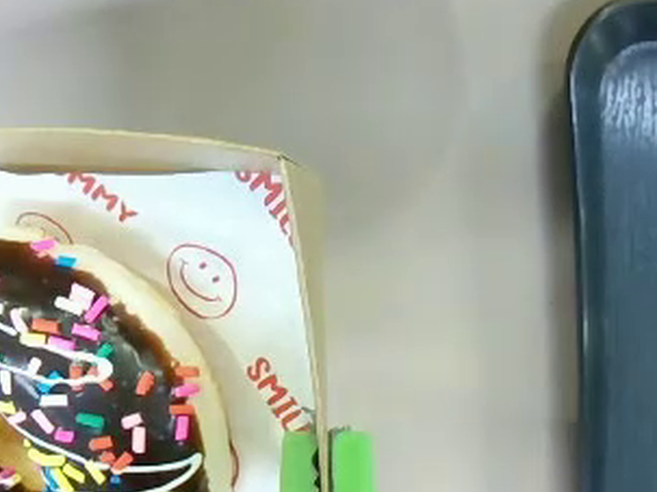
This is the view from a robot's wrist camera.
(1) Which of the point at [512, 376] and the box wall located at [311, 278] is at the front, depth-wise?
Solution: box wall located at [311, 278]
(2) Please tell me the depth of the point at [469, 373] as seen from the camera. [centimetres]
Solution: 33
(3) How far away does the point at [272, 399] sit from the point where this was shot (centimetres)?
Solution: 15
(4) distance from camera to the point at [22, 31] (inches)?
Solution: 12
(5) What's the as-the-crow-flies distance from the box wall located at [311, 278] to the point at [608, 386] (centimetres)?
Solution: 23
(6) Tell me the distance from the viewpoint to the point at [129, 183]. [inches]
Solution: 6
